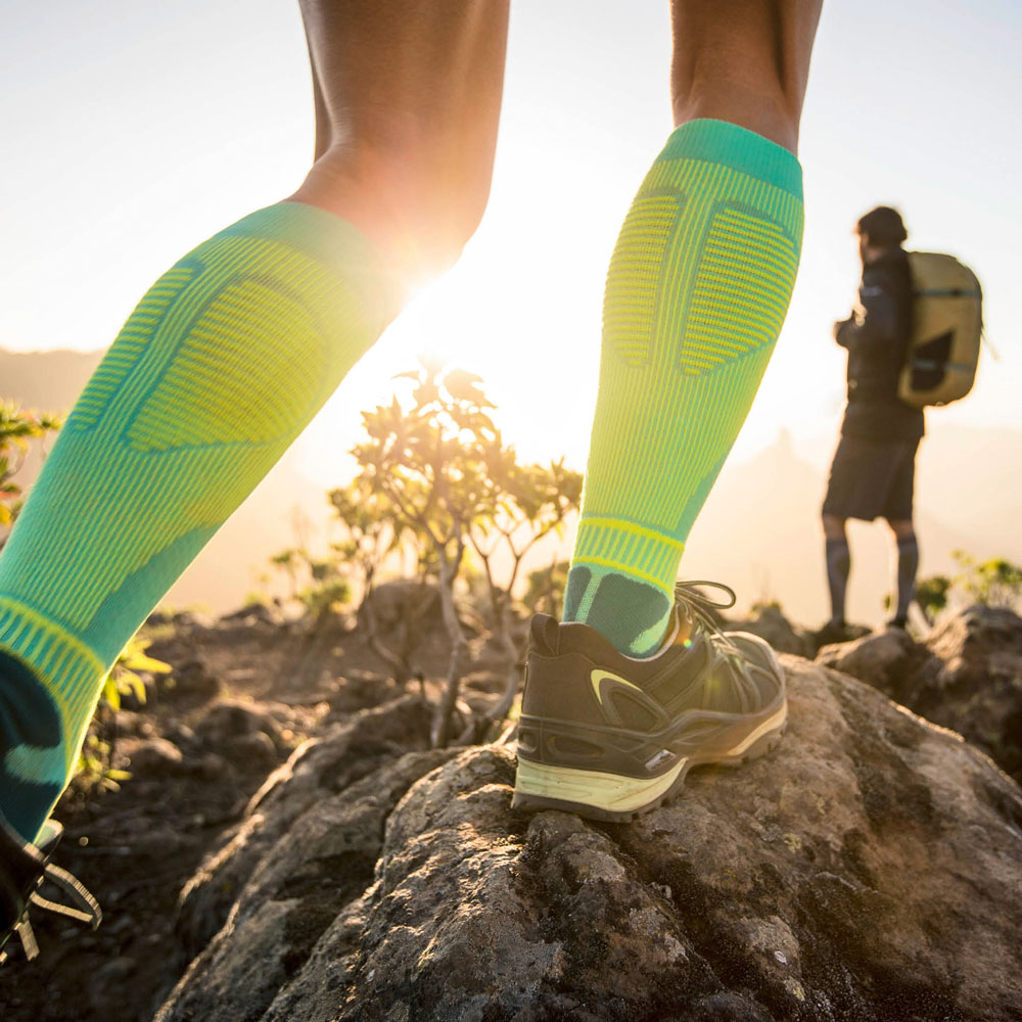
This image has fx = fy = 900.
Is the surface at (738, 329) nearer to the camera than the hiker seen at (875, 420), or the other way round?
The surface at (738, 329)
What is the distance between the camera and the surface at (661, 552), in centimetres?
About 114.1 centimeters
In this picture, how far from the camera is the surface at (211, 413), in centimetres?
About 97.0 centimeters
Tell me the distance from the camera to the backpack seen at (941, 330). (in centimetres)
About 331.3 centimeters
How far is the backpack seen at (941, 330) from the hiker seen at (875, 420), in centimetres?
About 53.6 centimeters
